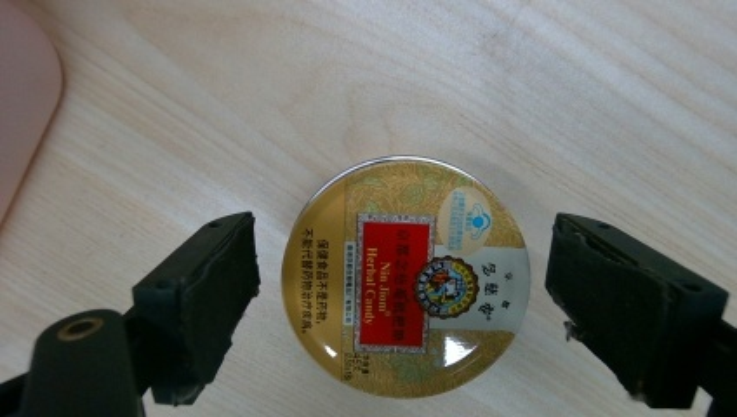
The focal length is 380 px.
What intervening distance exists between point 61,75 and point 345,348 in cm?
12.1

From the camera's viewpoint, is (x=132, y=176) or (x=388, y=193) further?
(x=132, y=176)

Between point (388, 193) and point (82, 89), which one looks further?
point (82, 89)

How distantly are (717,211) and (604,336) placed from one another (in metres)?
0.09

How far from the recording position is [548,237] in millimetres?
129

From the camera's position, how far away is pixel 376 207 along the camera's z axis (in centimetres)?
10.2

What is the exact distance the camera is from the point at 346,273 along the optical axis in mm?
105

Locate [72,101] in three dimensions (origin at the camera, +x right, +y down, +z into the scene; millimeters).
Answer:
(-96, -35, 122)

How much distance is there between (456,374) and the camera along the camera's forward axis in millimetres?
110

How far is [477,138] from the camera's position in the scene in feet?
0.40

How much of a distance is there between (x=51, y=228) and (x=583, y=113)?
0.18 metres

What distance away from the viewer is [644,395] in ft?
0.21

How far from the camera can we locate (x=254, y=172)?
0.410ft

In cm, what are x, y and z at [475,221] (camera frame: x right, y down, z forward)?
(2.9, 0.3, 10.2)

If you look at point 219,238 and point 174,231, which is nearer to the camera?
point 219,238

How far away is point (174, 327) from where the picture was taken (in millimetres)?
64

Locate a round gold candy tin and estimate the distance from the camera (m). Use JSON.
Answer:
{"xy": [404, 277], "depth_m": 0.105}

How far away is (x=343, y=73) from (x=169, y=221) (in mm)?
77
